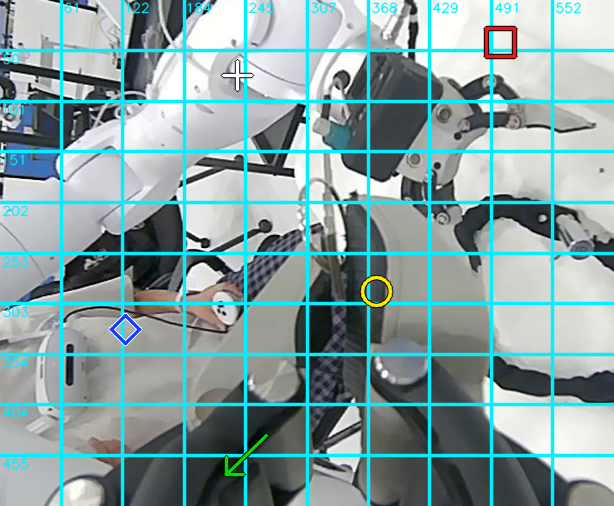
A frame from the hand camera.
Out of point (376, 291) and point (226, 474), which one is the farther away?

Point (376, 291) is further.

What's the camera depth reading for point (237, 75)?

Roughly 41.4 cm.

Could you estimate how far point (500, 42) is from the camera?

50.4 cm, roughly.

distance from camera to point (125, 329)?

It's 102.6 cm away.

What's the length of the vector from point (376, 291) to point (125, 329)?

100.3 cm or so.

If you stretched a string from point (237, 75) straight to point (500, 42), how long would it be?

Looks like 27.3 cm.

